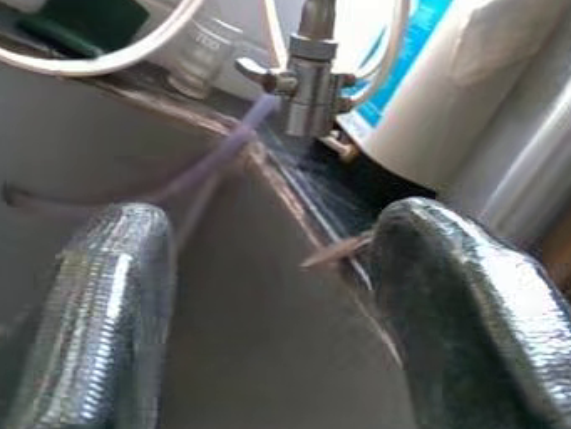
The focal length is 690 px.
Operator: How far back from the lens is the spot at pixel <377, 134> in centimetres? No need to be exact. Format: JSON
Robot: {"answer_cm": 48}
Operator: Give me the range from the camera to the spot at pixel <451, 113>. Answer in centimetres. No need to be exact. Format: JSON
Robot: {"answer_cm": 44}
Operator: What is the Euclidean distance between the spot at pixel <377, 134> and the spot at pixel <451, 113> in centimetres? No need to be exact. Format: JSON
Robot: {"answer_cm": 6}
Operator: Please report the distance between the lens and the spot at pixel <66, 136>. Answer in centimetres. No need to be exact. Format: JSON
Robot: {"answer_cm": 45}
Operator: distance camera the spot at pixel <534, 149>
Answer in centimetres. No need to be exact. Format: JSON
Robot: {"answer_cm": 36}
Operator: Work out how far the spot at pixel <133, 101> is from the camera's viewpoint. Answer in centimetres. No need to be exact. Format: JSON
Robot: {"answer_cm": 45}
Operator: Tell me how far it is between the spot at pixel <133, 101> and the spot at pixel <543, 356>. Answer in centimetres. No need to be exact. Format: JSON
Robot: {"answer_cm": 42}
